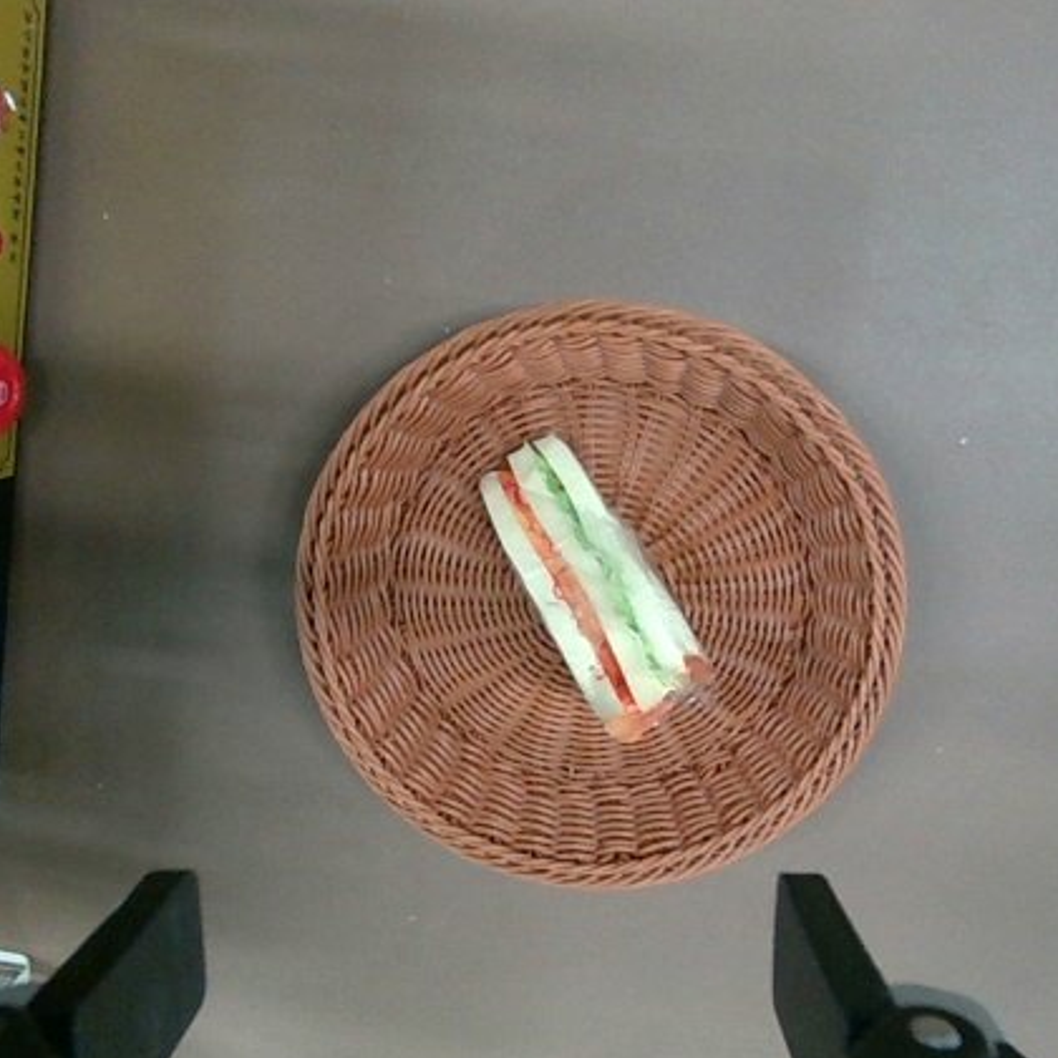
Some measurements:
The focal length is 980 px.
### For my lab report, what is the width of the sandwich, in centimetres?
Approximately 5cm

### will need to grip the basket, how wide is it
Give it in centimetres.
Approximately 29cm

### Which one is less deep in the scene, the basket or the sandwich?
The sandwich

